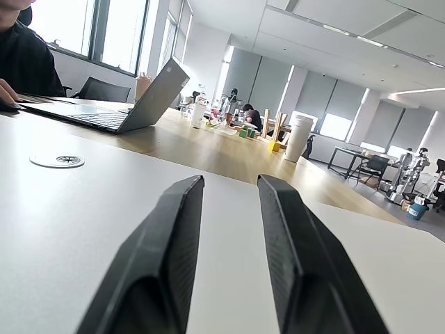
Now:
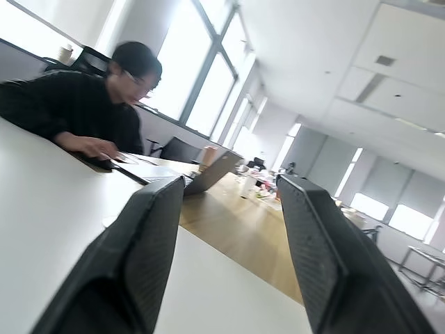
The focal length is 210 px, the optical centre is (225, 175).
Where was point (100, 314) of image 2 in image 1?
on the gripper
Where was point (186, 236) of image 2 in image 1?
[151, 160]
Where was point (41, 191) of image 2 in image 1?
out of view
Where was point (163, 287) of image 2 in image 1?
on the gripper
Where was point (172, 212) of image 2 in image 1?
on the gripper
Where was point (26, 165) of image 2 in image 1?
out of view
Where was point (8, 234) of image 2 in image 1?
out of view
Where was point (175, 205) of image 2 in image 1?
on the gripper
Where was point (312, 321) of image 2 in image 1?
on the gripper
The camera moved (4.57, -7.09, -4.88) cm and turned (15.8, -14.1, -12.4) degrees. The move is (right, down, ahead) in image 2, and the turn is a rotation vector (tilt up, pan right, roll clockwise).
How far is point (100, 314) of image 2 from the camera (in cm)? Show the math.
Match in image 1: it moves with the camera, so can't triangulate
Estimated depth ≈ 5.1 cm
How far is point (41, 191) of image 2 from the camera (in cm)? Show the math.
Match in image 1: out of view, so can't triangulate
Estimated depth ≈ 39.0 cm
